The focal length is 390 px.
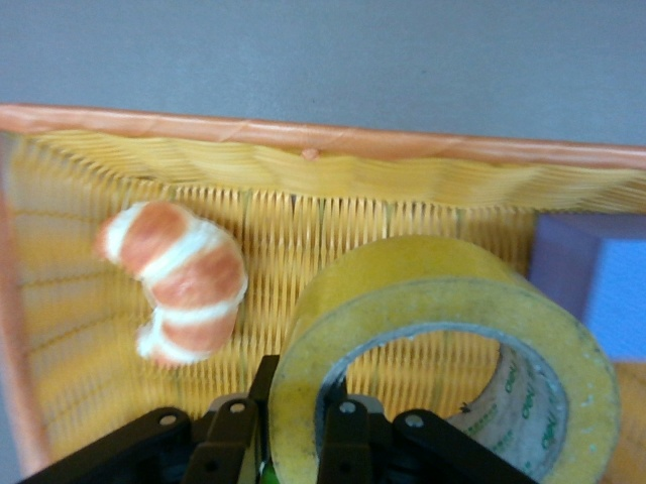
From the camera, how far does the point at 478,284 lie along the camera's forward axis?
0.11 meters

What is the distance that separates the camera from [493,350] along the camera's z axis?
25.9 centimetres

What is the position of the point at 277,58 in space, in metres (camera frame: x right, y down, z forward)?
(-0.028, -0.108, 0.225)

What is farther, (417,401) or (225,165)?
(417,401)

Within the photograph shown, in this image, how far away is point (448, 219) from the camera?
0.24 m

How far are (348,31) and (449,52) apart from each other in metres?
0.06

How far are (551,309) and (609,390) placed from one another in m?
0.03

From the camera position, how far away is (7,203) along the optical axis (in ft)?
0.65

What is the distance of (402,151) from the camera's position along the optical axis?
0.18 m

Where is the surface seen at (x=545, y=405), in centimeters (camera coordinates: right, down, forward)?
(7.5, 5.5, 13.2)

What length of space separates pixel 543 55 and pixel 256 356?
25.5 centimetres

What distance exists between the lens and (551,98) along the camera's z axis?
22.3 centimetres

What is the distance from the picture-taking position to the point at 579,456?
0.12 meters

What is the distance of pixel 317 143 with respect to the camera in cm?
17.8

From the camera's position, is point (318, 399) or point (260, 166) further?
point (260, 166)

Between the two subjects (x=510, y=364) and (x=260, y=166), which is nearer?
(x=510, y=364)

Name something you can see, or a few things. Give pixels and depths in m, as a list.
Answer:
- tape (443, 303): 0.110 m
- purple cube (596, 292): 0.181 m

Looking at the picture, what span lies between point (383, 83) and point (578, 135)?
0.12m
